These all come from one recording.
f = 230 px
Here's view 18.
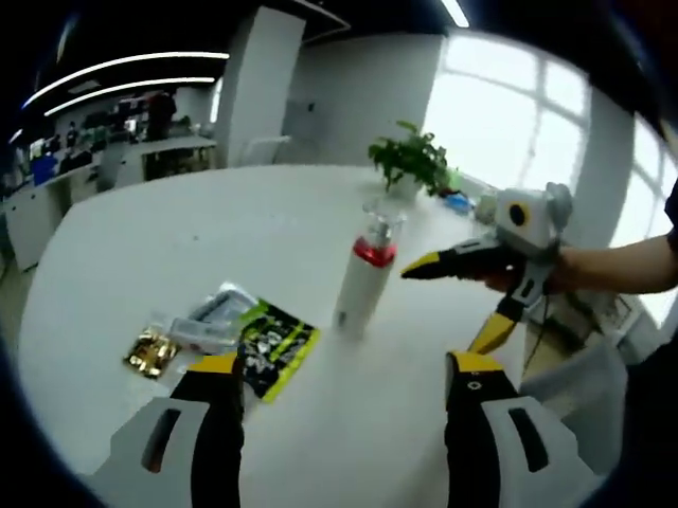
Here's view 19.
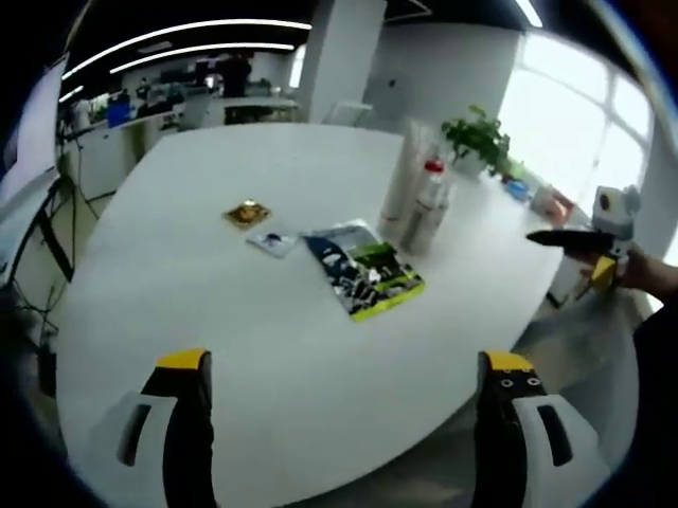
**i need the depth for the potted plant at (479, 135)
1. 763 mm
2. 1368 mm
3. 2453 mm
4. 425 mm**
1. 763 mm

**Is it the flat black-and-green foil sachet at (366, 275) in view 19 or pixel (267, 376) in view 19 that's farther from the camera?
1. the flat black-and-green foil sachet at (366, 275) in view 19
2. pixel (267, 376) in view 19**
1. the flat black-and-green foil sachet at (366, 275) in view 19

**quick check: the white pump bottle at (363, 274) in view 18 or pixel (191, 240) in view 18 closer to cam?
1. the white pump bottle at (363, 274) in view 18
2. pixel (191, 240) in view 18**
1. the white pump bottle at (363, 274) in view 18

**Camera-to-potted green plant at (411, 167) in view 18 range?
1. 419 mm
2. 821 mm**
2. 821 mm

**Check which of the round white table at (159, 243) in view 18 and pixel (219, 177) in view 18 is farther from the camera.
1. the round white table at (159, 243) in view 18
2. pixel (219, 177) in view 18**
2. pixel (219, 177) in view 18

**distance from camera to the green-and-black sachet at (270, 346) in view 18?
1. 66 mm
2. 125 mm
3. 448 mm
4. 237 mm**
4. 237 mm

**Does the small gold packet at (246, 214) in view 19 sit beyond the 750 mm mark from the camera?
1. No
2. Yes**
1. No

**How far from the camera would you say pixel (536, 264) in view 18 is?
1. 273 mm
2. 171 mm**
2. 171 mm

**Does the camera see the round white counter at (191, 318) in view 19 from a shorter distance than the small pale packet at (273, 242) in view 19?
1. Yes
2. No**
1. Yes

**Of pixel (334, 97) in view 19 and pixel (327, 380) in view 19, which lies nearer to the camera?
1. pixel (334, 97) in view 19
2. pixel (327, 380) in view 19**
2. pixel (327, 380) in view 19

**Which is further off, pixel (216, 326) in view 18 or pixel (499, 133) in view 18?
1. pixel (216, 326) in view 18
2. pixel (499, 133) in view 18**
2. pixel (499, 133) in view 18

